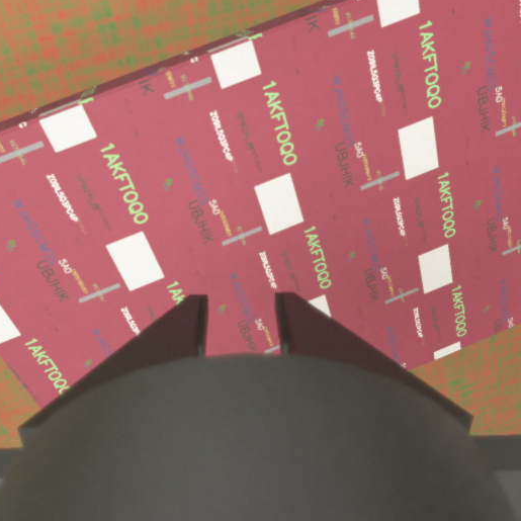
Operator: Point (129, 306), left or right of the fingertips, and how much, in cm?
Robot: Around 4.2 cm to the left.
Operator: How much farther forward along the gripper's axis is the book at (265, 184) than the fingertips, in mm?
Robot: About 65 mm, forward only.
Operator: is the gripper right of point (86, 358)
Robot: yes
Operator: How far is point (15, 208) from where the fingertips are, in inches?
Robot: Something like 3.5 in.
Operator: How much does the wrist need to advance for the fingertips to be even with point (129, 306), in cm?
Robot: 5.3 cm ahead.
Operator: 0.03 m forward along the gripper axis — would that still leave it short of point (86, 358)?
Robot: yes
